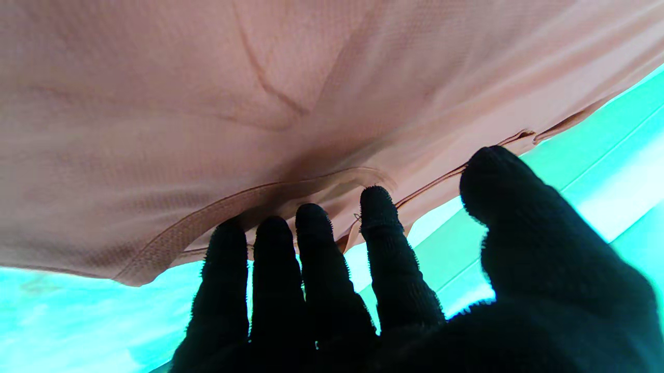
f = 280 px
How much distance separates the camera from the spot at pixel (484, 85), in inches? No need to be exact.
Around 6in.
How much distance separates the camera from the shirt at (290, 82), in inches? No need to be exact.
Around 3in.
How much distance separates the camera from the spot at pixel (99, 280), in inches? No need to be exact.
Around 5in.
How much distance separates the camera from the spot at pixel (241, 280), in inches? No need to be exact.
Around 4in.
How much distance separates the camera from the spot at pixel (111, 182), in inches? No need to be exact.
Around 3in.
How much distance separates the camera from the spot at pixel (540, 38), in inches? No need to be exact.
Around 5in.
